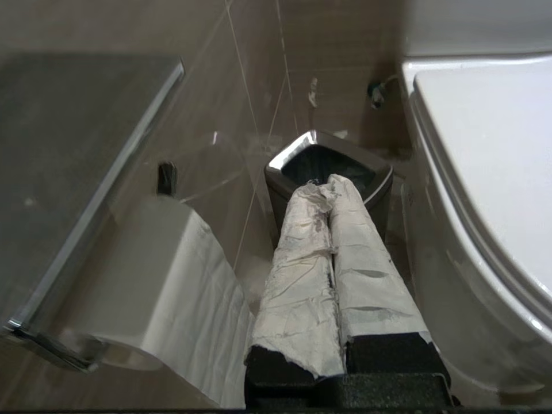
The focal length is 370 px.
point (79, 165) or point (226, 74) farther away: point (226, 74)
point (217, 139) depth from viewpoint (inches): 21.6
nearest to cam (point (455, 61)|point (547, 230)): point (547, 230)
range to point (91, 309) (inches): 8.2
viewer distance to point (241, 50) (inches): 25.6
